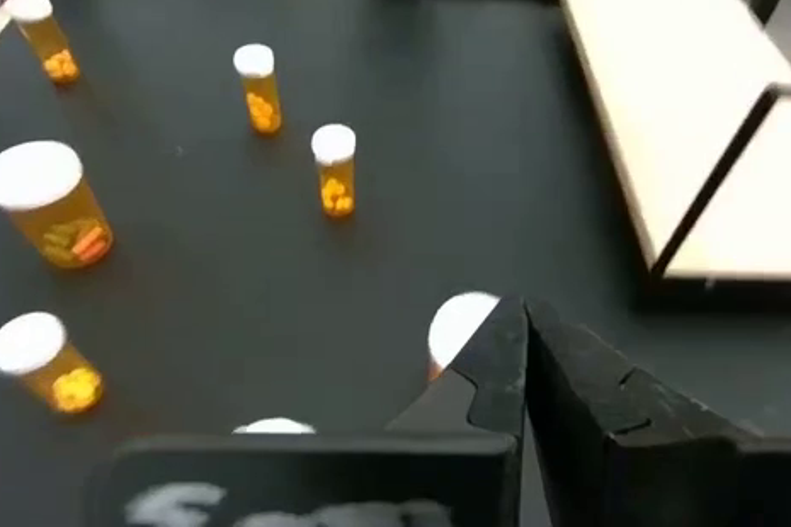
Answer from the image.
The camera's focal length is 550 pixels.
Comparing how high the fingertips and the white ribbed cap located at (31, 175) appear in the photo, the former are lower.
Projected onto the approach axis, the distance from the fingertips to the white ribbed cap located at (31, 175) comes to 189 millimetres.
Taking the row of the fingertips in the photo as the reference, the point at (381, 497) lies below it.
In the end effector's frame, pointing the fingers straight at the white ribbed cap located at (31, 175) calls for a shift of 247 millimetres left and 24 millimetres down.
